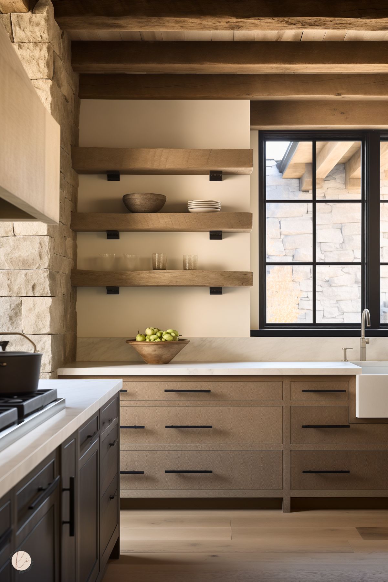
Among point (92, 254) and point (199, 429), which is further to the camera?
point (92, 254)

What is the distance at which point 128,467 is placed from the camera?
300 centimetres

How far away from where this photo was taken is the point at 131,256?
3.54 meters

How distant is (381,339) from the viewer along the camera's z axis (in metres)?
3.66

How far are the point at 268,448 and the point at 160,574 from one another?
1.00 m

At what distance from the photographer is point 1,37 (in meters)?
1.07

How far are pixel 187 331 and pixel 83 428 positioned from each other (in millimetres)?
1868

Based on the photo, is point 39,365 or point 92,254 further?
point 92,254

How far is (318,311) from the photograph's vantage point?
12.5ft

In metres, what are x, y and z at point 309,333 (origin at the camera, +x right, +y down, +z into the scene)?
(0.86, 0.31, 3.69)

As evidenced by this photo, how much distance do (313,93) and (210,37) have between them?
839 millimetres

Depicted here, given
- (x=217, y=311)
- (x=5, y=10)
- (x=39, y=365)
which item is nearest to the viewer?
(x=39, y=365)

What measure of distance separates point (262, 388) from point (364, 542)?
960 mm

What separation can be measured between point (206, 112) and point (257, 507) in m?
2.71

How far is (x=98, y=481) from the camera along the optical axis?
1.99m

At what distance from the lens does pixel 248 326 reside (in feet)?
11.8

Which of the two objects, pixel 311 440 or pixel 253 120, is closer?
pixel 311 440

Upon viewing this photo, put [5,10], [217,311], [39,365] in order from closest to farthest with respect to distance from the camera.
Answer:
[39,365] → [5,10] → [217,311]

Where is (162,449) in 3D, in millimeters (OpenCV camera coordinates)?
(-186, 950, 3000)

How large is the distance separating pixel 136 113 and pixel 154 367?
6.09ft

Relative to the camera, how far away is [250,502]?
10.2 feet

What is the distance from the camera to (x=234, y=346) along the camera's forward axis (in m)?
3.59

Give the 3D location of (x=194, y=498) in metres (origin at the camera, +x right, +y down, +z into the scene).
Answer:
(0.00, 1.29, 3.10)
